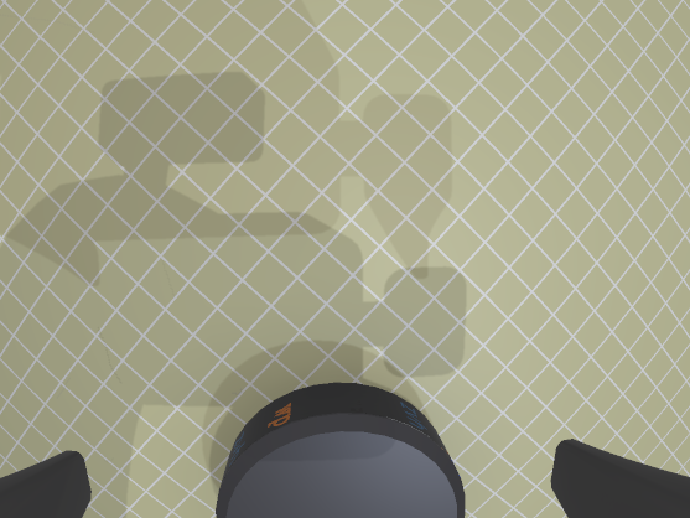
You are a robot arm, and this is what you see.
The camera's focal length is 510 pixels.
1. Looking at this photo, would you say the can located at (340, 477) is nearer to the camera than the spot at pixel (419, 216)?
yep
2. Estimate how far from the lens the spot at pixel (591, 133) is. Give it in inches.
approx. 6.9 in
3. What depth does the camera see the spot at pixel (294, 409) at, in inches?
approx. 6.2 in
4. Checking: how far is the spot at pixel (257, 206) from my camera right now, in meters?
approx. 0.170 m
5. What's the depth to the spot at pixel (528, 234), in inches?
approx. 7.0 in
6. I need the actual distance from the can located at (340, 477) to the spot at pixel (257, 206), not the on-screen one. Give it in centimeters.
approx. 9.3 cm
